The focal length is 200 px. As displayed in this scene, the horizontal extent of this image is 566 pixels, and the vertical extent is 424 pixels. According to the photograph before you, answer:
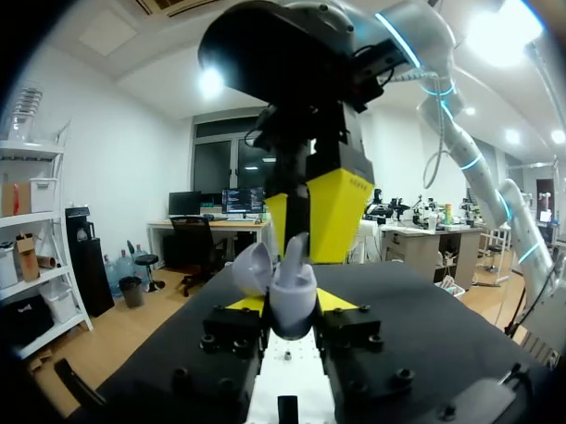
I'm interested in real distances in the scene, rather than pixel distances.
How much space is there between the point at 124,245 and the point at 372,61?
264.2 cm

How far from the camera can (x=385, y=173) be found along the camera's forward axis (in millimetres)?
2493

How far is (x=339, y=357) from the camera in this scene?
58 mm

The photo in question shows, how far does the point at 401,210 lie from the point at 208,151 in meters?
3.006

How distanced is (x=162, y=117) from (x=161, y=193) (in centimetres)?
122.0

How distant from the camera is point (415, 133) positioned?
236.8cm

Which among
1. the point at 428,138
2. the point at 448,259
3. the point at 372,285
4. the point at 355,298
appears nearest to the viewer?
the point at 355,298

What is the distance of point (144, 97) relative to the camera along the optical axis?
1809 millimetres

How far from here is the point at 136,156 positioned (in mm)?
1960

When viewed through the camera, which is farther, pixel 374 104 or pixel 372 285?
pixel 374 104

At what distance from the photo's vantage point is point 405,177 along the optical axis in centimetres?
244.2

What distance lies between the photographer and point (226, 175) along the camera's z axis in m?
3.062

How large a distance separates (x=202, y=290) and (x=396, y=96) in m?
3.017

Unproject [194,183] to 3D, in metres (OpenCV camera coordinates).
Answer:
(-1.531, -0.495, 3.128)

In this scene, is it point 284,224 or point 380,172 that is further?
point 380,172

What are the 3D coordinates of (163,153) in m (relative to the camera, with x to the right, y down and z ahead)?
(-1.853, -0.916, 2.512)

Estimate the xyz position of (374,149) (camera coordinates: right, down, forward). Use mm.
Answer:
(1323, -921, 2513)

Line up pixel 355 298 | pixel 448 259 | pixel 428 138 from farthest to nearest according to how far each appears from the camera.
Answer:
pixel 428 138
pixel 448 259
pixel 355 298

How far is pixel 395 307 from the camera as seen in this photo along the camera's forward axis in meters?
0.346

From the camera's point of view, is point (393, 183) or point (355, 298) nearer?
point (355, 298)

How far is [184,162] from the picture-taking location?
2.999m

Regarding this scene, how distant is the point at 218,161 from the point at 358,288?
3.087m

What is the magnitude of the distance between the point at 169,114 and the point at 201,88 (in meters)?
0.935
